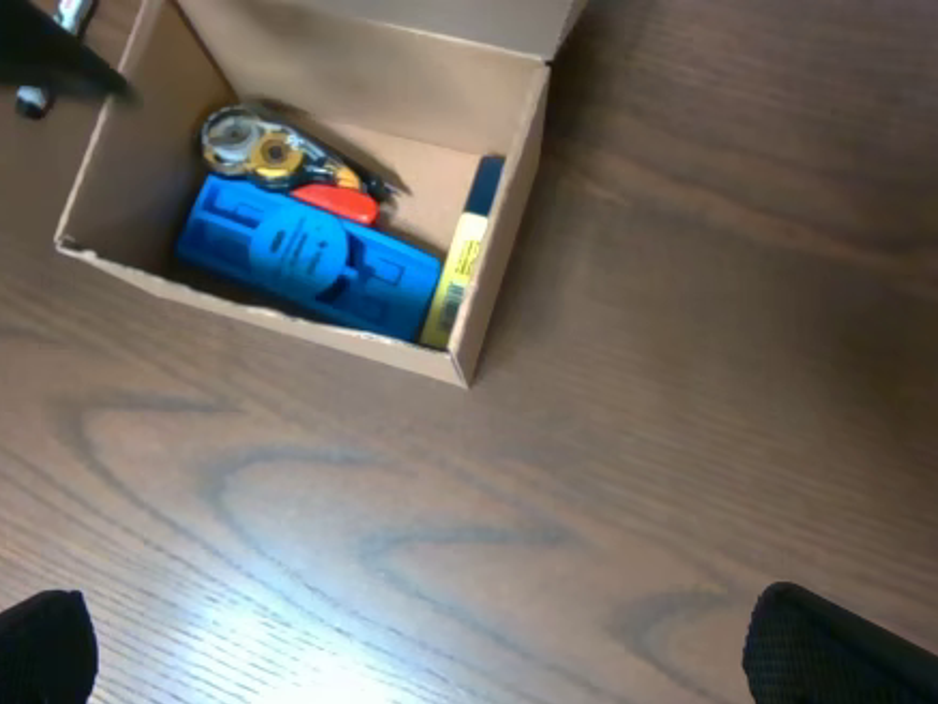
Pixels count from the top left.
Would taping a card over the left half of the image leave the blue whiteboard duster near [258, 237] mostly uncovered?
No.
Would you disagree or agree that, from the camera's view, the blue whiteboard duster near [258, 237] is not on the gripper's left?
Disagree.
From the camera's view, to sweep the red highlighter near [335, 200] away from the gripper, do you sweep to the left?
Yes.
